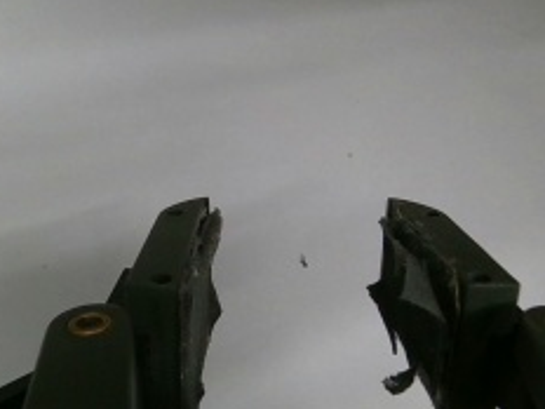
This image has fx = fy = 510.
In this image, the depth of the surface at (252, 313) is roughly 0.171 metres.
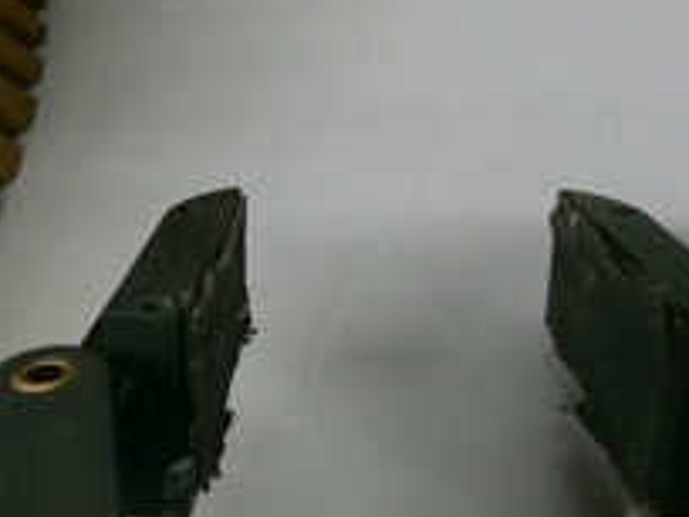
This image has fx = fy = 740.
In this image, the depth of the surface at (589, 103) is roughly 0.136 metres.
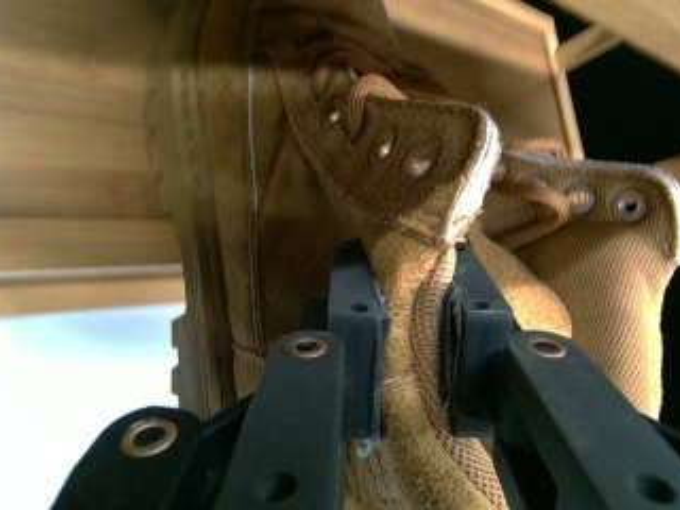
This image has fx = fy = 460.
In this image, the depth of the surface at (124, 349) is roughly 0.354 metres.
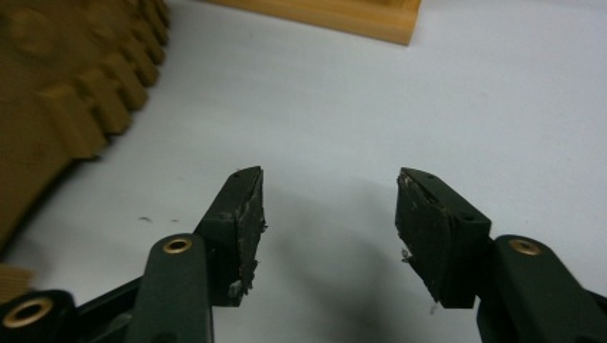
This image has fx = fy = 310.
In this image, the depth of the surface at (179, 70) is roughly 0.174 metres.
